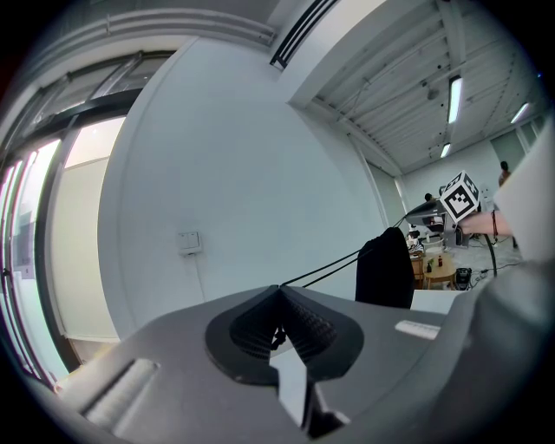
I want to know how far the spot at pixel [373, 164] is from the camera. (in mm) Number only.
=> 2468
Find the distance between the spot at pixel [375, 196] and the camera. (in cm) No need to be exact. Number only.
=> 146
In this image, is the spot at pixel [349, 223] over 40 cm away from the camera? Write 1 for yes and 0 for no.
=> 1
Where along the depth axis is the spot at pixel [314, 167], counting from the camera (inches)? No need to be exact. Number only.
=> 36
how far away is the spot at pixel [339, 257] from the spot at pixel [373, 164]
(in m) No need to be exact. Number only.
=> 2.91
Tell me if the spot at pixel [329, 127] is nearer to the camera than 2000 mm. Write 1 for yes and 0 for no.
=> 1
